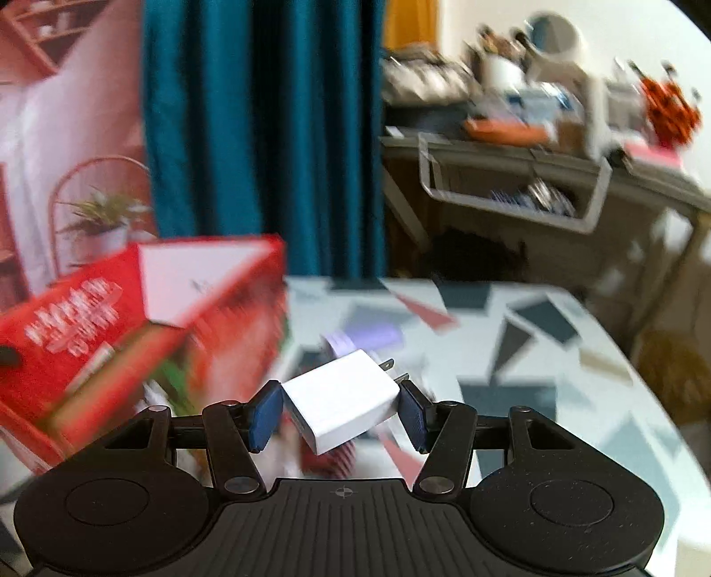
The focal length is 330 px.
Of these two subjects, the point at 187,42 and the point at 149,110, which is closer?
the point at 187,42

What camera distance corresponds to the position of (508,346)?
39.4 centimetres

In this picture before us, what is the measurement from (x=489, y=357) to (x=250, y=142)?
51.7 cm

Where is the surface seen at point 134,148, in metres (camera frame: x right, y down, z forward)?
(-0.685, -0.544, 0.864)

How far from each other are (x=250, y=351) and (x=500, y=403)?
25.3cm

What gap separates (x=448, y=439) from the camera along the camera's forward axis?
7.5 centimetres

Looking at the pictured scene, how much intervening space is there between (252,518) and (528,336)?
0.46 metres

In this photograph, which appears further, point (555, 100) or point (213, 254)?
point (555, 100)

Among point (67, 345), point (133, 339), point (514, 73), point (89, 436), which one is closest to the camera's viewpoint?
point (89, 436)

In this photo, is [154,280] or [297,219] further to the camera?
[297,219]

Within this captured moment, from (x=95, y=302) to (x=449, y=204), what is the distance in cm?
112.7

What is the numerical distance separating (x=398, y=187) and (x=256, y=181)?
1.531ft

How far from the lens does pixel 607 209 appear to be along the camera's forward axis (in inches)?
29.08

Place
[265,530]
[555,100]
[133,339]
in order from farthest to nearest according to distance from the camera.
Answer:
1. [555,100]
2. [133,339]
3. [265,530]

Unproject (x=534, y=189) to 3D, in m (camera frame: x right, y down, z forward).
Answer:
(0.370, -0.231, 0.529)

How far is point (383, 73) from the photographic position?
0.58 m

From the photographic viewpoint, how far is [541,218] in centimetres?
46.6

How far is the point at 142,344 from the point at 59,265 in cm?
79.2

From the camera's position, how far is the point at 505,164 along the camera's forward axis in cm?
51.3

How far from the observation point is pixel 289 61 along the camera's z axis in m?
0.46

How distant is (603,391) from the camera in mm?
295

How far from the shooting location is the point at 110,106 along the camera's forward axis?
0.74 m

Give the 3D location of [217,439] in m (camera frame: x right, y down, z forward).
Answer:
(-0.030, 0.032, 0.074)
